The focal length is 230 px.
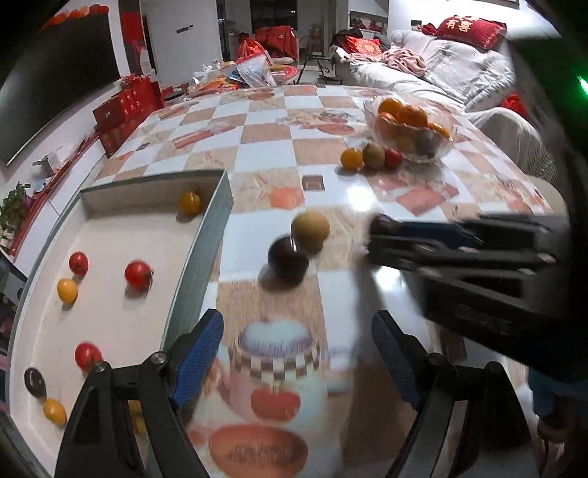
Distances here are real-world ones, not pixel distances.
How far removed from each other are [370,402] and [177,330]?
0.11m

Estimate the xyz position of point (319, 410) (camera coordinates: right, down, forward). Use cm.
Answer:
(1.2, 8.4, 9.9)

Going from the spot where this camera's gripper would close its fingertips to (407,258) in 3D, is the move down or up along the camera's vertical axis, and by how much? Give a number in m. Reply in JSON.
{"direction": "up", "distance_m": 0.031}

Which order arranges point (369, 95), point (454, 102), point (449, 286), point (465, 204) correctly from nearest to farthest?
point (449, 286) < point (465, 204) < point (369, 95) < point (454, 102)

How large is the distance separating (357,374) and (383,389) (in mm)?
18

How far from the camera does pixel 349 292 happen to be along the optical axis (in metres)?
0.14

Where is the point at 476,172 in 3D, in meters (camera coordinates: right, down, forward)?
(0.255, -0.112, 0.231)

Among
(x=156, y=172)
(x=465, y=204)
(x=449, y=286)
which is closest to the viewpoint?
(x=449, y=286)

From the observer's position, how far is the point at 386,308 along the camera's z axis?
13.2 cm

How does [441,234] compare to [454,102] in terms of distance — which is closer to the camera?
[441,234]

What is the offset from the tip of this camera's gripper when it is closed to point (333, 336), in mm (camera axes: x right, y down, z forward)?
(22, 14, -7)

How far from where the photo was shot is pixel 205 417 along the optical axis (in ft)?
0.31

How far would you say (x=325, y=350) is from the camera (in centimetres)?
11.9

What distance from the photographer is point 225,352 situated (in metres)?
0.12

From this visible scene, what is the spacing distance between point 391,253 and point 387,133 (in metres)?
0.17

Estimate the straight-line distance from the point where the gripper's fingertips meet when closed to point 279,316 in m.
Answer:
0.01

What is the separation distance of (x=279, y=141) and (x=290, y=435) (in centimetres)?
28.5

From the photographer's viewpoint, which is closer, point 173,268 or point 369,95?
point 173,268

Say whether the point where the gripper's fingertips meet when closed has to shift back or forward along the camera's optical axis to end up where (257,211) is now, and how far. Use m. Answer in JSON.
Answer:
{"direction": "forward", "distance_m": 0.052}

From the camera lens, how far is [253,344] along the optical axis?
12.1 centimetres

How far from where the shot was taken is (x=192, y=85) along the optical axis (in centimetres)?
77.1

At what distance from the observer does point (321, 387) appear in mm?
106

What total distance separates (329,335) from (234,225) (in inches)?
4.31

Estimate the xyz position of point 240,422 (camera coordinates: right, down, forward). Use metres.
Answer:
(-0.030, 0.091, 0.094)

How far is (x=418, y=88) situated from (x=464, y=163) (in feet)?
3.71

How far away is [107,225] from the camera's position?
179mm
